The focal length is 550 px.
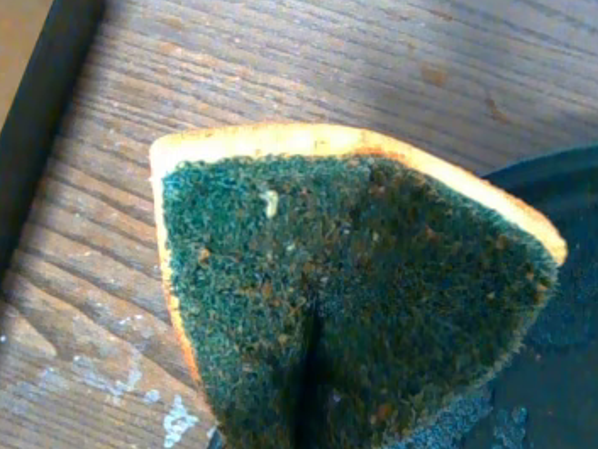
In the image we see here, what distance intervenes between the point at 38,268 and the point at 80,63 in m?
0.090

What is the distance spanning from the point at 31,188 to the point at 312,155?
0.198 metres

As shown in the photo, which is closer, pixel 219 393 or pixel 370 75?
pixel 219 393

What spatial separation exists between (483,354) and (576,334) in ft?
0.541

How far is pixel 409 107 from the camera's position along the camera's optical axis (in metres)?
0.233

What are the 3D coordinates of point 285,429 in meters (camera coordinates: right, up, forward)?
(-0.002, -0.027, 0.071)

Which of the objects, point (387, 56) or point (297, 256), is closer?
point (297, 256)

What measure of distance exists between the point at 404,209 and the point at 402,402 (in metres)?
0.024

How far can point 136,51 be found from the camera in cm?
24.3

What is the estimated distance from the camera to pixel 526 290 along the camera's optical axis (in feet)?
0.210

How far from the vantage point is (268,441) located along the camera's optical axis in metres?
0.069

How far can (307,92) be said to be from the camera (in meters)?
0.236

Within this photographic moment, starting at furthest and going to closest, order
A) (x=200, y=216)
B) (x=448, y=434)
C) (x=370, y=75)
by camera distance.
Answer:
(x=370, y=75), (x=448, y=434), (x=200, y=216)

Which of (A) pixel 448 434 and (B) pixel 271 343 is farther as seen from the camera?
(A) pixel 448 434

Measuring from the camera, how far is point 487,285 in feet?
0.215

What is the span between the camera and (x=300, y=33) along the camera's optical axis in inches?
9.49

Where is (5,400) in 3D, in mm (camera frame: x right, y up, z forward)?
(-117, -71, 216)

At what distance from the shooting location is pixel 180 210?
0.066 m

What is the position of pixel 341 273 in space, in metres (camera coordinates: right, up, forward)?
(0.005, -0.006, 0.070)

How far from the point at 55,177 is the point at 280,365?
0.637 ft

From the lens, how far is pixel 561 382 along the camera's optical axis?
0.204 metres

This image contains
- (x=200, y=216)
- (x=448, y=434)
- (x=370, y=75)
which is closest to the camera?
(x=200, y=216)
